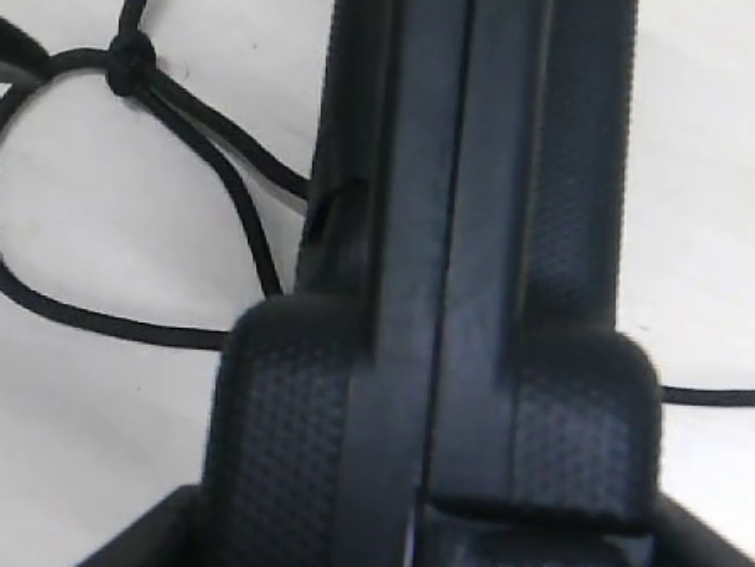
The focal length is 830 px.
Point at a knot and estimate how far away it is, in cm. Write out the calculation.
Position in the image: (129, 55)
Opposite edges: (131, 31), (131, 95)
Span in pixels = 95 - 31 = 64 px
Real span: about 2.3 cm
Distance = focal length * real span / span in pixels = 830 * 2.3 / 64 = 29.8 cm
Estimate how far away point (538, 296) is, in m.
0.114
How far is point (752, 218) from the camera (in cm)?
33.5
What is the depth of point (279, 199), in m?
0.329
